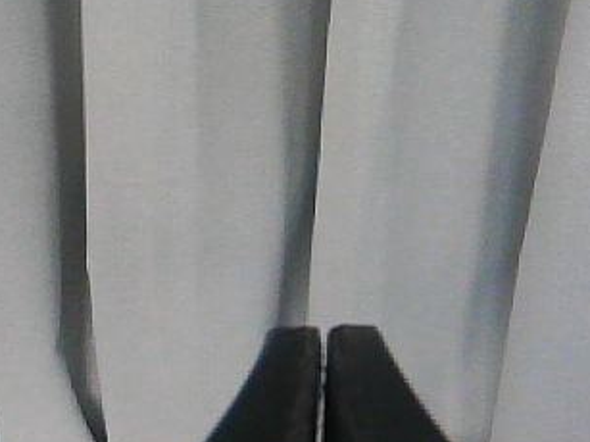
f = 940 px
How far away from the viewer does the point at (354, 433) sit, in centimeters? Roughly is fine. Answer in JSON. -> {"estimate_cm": 9}
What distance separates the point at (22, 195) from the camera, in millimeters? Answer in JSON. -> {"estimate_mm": 535}
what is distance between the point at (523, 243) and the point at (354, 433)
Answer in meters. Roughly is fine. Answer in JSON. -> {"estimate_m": 0.44}
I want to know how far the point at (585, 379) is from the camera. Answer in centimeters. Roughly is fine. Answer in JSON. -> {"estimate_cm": 54}
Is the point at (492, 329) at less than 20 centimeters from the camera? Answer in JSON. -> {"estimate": false}
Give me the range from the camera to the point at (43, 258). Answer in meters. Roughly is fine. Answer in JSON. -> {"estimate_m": 0.56}
